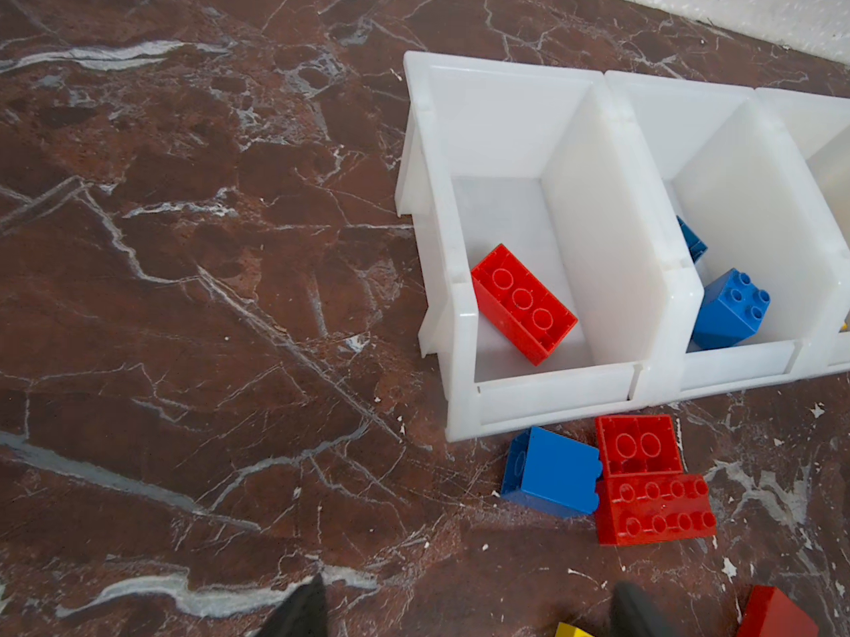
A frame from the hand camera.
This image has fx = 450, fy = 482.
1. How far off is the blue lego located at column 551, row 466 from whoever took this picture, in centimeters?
Roughly 22.6 cm.
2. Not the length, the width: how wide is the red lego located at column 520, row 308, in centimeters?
Roughly 3.7 cm.
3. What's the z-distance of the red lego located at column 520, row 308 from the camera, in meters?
Roughly 0.262 m.
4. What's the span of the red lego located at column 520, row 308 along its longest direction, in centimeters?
Roughly 6.5 cm.
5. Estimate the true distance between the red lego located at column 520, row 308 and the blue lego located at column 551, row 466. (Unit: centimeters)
Roughly 8.6 cm.
